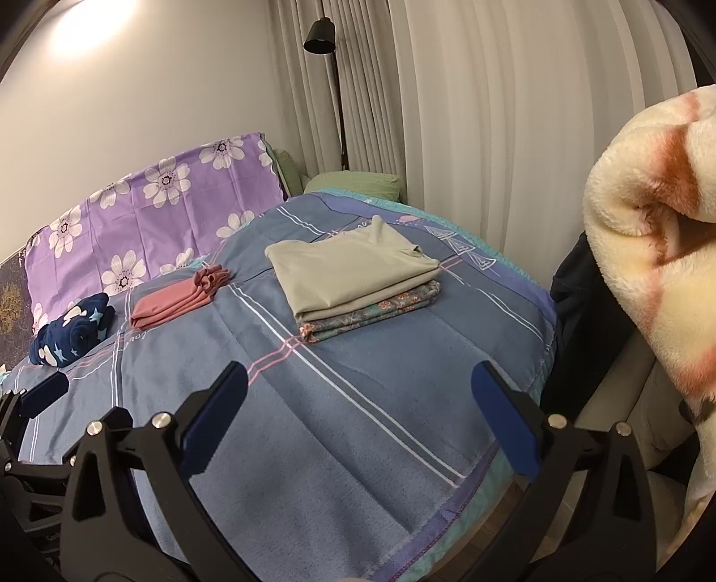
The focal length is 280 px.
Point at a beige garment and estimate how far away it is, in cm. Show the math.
Pixel: (354, 269)
Edge pixels: (281, 286), (419, 248)
Size in the image = √((419 − 281)² + (286 − 248)²) = 143 px
Real size ≈ 22.1 cm
Distance from the camera = focal length × real size ÷ size in the image = 280 × 22.1 ÷ 143 = 43.3 cm
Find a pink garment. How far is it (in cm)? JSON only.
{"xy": [192, 293], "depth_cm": 47.6}
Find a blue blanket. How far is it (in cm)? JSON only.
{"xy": [359, 457], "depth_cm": 22.3}
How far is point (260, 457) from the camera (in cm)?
22.1
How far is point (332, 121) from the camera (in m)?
1.22
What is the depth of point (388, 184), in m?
0.94
